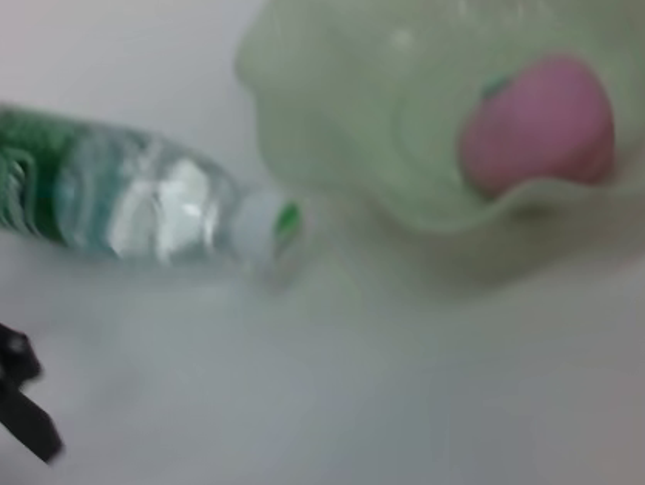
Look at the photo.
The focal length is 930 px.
Is point (102, 94) more remote from the camera than point (488, 257)?
yes
So how far away from us is point (133, 30) in this picture? Use centimeters.
55.0cm
I'm wondering how far point (465, 422) is from point (403, 439). Use centimeters.
2.4cm
